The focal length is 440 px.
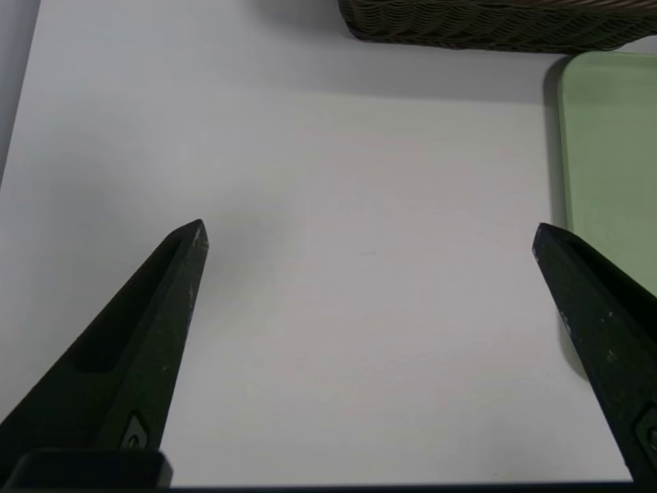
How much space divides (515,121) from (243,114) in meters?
0.22

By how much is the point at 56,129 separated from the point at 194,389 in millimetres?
227

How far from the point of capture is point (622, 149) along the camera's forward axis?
0.34 m

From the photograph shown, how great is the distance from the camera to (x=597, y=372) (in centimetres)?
9.4

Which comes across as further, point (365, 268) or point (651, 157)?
point (651, 157)

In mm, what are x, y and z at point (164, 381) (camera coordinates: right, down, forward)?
(-33, 28, 90)

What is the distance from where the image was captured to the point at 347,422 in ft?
0.97

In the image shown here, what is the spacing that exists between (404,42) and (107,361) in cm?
35.4

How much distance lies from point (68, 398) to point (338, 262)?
0.842 ft

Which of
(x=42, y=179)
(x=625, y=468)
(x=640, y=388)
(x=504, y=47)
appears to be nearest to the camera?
(x=640, y=388)

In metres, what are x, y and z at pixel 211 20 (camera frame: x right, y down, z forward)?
(-0.098, -0.188, 0.368)

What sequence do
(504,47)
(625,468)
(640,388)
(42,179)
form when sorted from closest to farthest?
(640,388)
(625,468)
(42,179)
(504,47)

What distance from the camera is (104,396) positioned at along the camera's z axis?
69 millimetres

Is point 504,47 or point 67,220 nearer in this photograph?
point 67,220

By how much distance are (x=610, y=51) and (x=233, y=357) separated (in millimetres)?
382

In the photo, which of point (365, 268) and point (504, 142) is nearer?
point (365, 268)

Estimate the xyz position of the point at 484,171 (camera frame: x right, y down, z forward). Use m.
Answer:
(0.121, -0.058, 0.339)

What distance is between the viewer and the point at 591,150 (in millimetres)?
343

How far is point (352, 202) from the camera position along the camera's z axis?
332 millimetres

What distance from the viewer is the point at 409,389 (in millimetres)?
301

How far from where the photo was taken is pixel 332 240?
325 millimetres

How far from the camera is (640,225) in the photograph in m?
0.33
